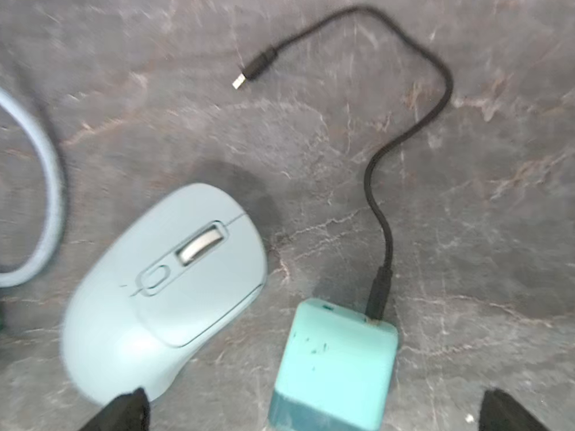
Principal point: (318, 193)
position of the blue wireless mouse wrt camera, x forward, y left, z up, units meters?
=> (0.154, 0.060, -0.036)
